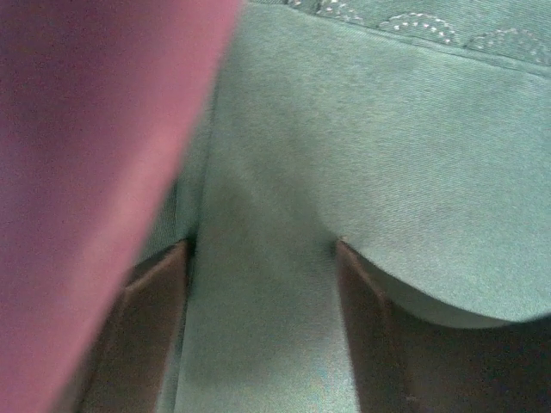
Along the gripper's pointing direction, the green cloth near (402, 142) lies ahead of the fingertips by 1.2 inches.
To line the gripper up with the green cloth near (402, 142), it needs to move 2.3 inches to the right.
